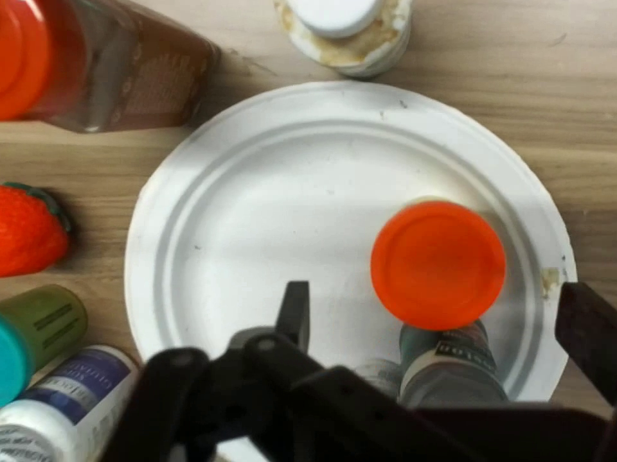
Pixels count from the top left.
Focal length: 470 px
How far into the scene is the point at [555, 211], counting from the camera? I need it in cm. A rough figure will do. Answer in JSON. -> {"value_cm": 19}
If I'm looking through this camera, how far away is the point at [616, 287]? I need it in cm. A rough figure will do. Answer in JSON. -> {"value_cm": 22}
which is nearer, the point at [332, 22] or the point at [359, 330]
Answer in JSON. -> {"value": "point at [332, 22]"}
Is the point at [144, 108] more distant from the camera than 9.5 cm? Answer in JSON. -> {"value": true}
Estimate the camera's range to the point at [171, 336]. I need it in cm. A rough figure will do. Answer in JSON. -> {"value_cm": 26}
What is the distance between the point at [342, 280] and the point at [144, 108], measured point to point? I need it in cm. A rough figure will do. Answer in JSON. -> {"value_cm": 12}
depth of the point at [342, 280]
I need it in cm. A rough figure will do. Answer in JSON. -> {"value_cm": 24}
